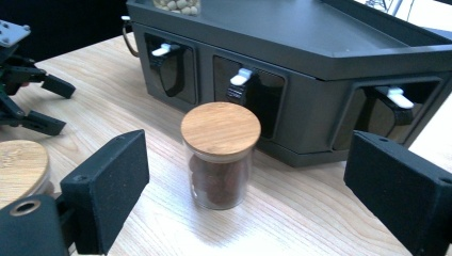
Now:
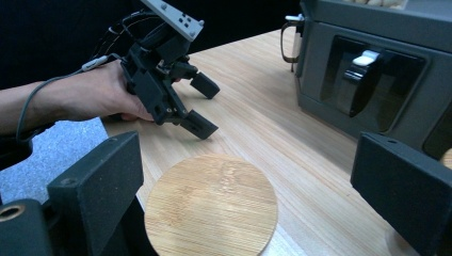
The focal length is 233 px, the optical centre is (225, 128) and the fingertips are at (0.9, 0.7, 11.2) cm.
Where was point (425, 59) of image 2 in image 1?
[192, 48]
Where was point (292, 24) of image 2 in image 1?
[128, 23]
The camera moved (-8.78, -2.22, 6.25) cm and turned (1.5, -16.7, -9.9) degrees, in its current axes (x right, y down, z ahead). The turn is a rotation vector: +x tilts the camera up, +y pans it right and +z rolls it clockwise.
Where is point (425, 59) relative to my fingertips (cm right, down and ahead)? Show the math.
Same point in image 1: (192, 48)
Lens distortion: small
Corrected for the turn = (192, 48) rotated by (-1.5, 16.7, 9.9) degrees = (274, 55)
Disparity in x = 274 - 425 = -151 px
Pixels from centre = 274 - 225 = 49 px
Depth = (focal length * move right - pixels from centre * move ahead) / disparity = (233 * (-8.78) - 49 * 6.25) / (-151) = (-2045.74 - 306.25) / (-151) = -2351.99 / (-151) = 15.6 cm
Right of the camera = (x - centre x) * depth / focal length = (425 - 225) * 15.6 / 233 = 13.4 cm
Down from the camera = (y - centre y) * depth / focal length = (59 - 128) * 15.6 / 233 = -4.6 cm
Offset = (right, down, depth) - fingertips = (13.4, -4.6, 15.6) - (0.9, 0.7, 11.2) = (12.5, -5.3, 4.4) cm
Would closing now pinch that exact spot? no
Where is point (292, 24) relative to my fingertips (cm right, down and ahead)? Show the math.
Same point in image 1: (128, 23)
Lens distortion: small
Corrected for the turn = (128, 23) rotated by (-1.5, 16.7, 9.9) degrees = (218, 28)
Disparity in x = 218 - 292 = -74 px
Pixels from centre = 218 - 225 = -7 px
Depth = (focal length * move right - pixels from centre * move ahead) / disparity = (233 * (-8.78) - (-7) * 6.25) / (-74) = (-2045.74 - (-43.75)) / (-74) = -2001.99 / (-74) = 27.1 cm
Right of the camera: about 7.9 cm
Down from the camera: about -12.3 cm
Offset = (right, down, depth) - fingertips = (7.9, -12.3, 27.1) - (0.9, 0.7, 11.2) = (7.0, -13.0, 15.9) cm
Would closing now pinch that exact spot? no
